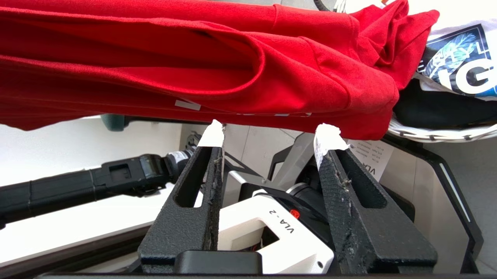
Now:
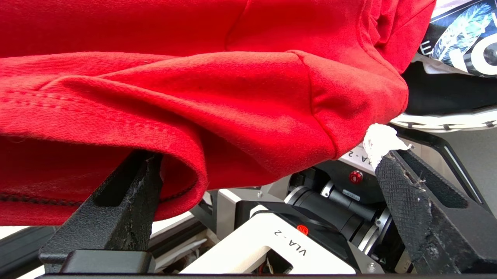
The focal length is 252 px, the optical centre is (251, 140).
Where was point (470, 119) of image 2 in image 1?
[454, 134]
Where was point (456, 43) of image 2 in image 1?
[444, 64]
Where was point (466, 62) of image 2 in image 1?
[451, 81]
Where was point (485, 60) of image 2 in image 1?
[467, 81]
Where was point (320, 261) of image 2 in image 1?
[304, 240]
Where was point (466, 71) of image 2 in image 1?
[451, 89]
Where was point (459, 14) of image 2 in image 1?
[449, 41]
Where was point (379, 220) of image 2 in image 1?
hidden
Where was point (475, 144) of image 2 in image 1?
[481, 173]
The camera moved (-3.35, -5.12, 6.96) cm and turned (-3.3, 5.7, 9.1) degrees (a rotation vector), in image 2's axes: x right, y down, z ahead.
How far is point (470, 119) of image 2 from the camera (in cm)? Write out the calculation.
In image 1: (454, 134)
Lens distortion: small
Corrected for the turn = (454, 134) rotated by (3.3, -5.7, -9.1) degrees = (413, 92)
Parallax in x = 413 - 470 = -57 px
Pixels from centre = 413 - 251 = 162 px
Depth = (focal length * move right - pixels from centre * move ahead) / parallax = (252 * (-3.35) - 162 * 6.96) / (-57) = (-844.2 - 1127.52) / (-57) = -1971.72 / (-57) = 34.6 cm
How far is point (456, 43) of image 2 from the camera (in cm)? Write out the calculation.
In image 1: (444, 64)
Lens distortion: small
Corrected for the turn = (444, 64) rotated by (3.3, -5.7, -9.1) degrees = (396, 27)
Parallax in x = 396 - 456 = -60 px
Pixels from centre = 396 - 251 = 145 px
Depth = (focal length * move right - pixels from centre * move ahead) / parallax = (252 * (-3.35) - 145 * 6.96) / (-60) = (-844.2 - 1009.2) / (-60) = -1853.4 / (-60) = 30.9 cm
